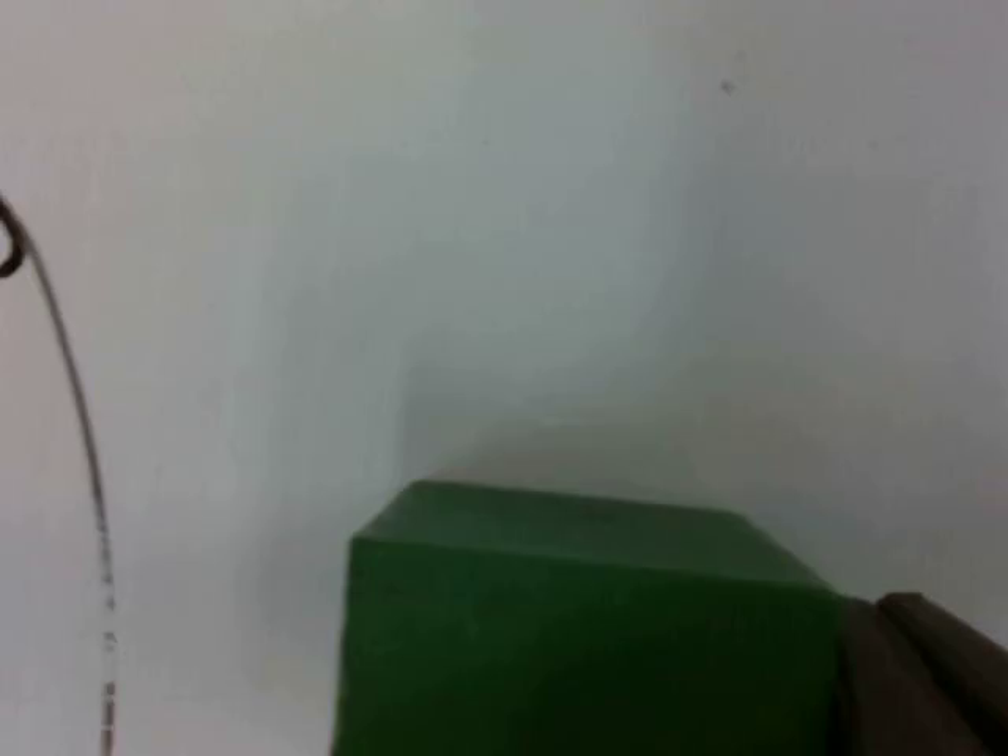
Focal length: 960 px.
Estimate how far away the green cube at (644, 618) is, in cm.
9.9
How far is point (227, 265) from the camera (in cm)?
15.3
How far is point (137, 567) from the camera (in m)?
0.154
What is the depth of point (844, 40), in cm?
14.7
